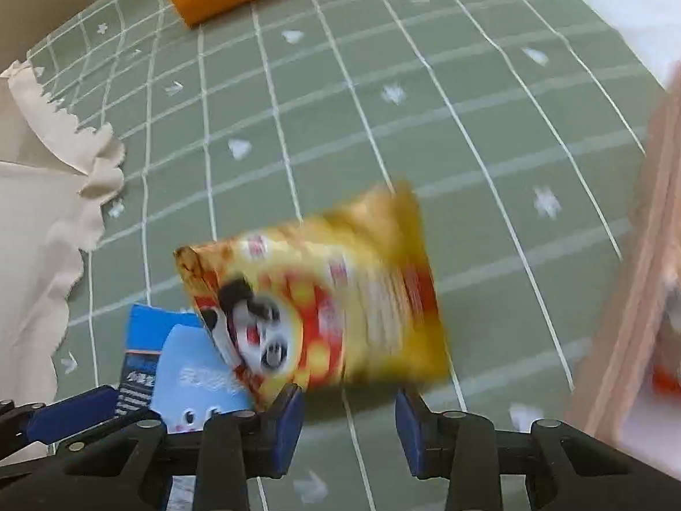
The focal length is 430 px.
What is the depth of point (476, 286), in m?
0.195
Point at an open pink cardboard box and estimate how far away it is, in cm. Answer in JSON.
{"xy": [648, 272], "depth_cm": 12.3}
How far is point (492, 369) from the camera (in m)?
0.182
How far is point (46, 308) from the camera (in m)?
0.249
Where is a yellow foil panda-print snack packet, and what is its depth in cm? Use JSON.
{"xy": [319, 295], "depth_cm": 17.0}
